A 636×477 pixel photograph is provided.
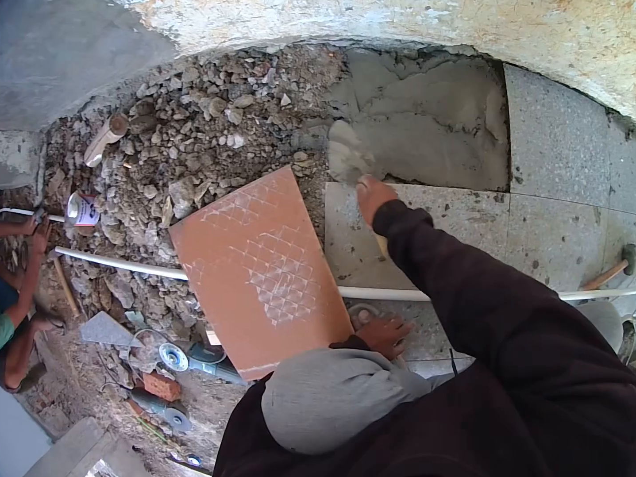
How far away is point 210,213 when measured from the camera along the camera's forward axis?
1.699 ft

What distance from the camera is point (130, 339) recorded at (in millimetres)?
615

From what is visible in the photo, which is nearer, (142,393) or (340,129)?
(340,129)

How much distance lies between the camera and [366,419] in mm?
231

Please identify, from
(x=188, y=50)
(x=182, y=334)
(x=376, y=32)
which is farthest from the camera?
(x=182, y=334)

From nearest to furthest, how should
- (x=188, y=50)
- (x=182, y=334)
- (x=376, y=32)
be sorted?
1. (x=376, y=32)
2. (x=188, y=50)
3. (x=182, y=334)

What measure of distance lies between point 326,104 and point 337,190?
18.6cm

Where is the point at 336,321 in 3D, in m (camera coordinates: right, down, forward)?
(0.035, 0.163, 0.520)

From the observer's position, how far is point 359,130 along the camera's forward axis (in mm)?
506

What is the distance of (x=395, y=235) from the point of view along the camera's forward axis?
1.246 ft

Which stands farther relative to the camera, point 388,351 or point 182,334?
point 182,334

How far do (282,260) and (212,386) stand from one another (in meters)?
0.503

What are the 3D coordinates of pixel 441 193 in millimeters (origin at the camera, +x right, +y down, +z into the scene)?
(243, -91, 496)

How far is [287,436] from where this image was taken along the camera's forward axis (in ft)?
0.694

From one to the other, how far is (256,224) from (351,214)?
0.601ft

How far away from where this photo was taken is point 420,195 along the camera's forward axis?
1.647 feet

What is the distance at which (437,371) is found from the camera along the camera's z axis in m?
0.549

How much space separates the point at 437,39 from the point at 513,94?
21.2 centimetres

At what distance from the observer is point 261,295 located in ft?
1.744

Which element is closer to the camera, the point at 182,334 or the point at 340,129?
the point at 340,129

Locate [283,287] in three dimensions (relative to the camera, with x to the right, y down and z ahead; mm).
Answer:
(-68, 95, 525)

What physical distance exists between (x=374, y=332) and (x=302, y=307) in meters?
0.147

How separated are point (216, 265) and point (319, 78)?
44.5 cm
